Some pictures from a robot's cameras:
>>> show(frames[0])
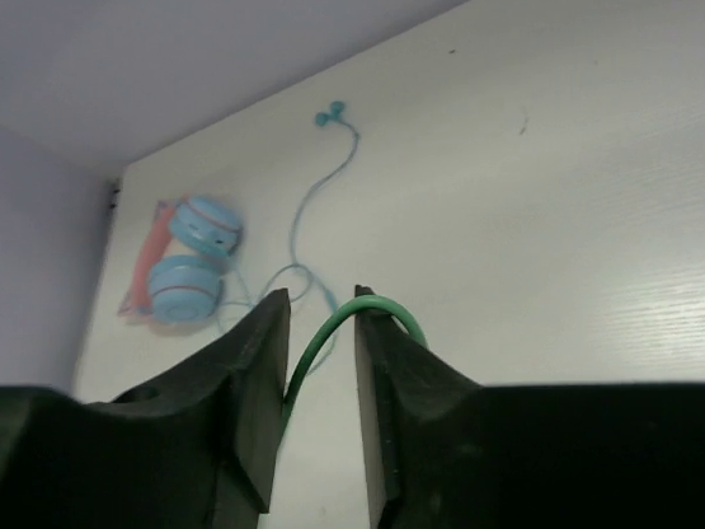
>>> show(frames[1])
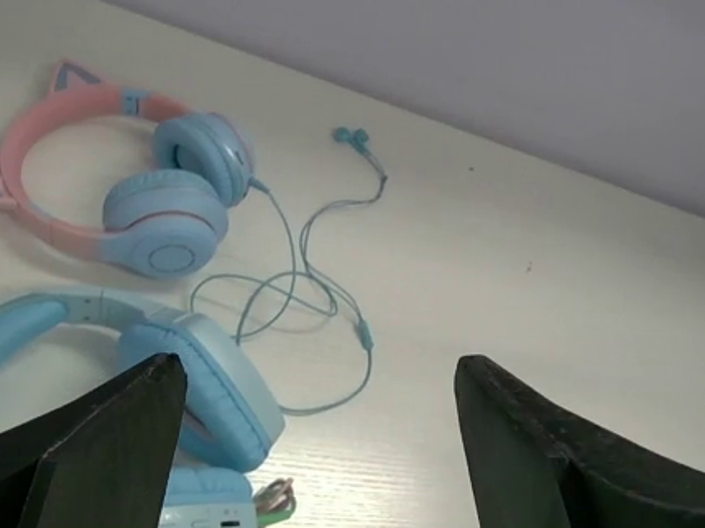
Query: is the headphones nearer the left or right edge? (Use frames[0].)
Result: Left.
